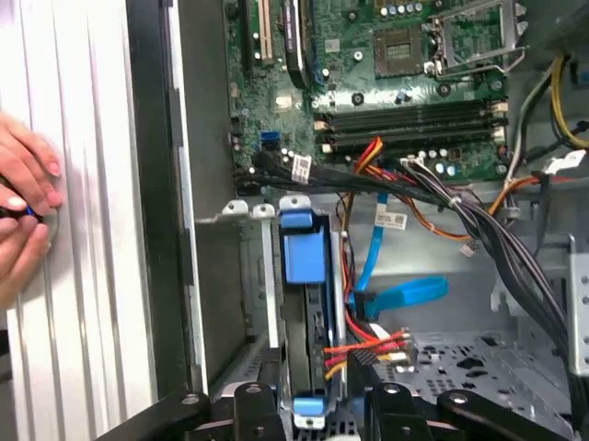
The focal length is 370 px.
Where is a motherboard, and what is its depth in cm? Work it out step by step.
Location: (329, 75)
Edge pixels: (229, 90), (506, 90)
Size in pixels = 506 − 229 = 277 px
Physical size ≈ 24.5 cm
Depth = focal length × physical size / size in pixels = 370 × 24.5 / 277 = 32.7 cm
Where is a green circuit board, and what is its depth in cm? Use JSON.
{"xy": [352, 31], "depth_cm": 32.8}
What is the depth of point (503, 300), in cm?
27.9
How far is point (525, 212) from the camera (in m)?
0.278
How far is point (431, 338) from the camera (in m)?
0.343
